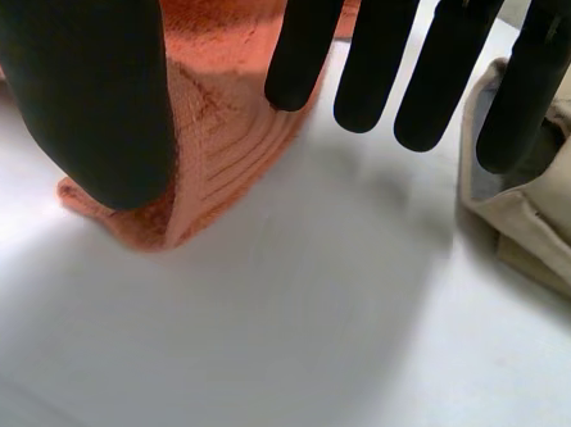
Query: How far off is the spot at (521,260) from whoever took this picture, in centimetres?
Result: It's roughly 18.0 centimetres from the lens.
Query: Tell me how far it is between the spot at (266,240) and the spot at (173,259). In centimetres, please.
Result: My estimate is 2.8 centimetres.
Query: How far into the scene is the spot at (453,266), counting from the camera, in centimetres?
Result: Approximately 17.3 centimetres.
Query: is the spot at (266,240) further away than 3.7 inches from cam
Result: Yes.
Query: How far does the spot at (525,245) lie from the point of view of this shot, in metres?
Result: The depth is 0.164 metres.
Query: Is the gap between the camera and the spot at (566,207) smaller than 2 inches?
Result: No.
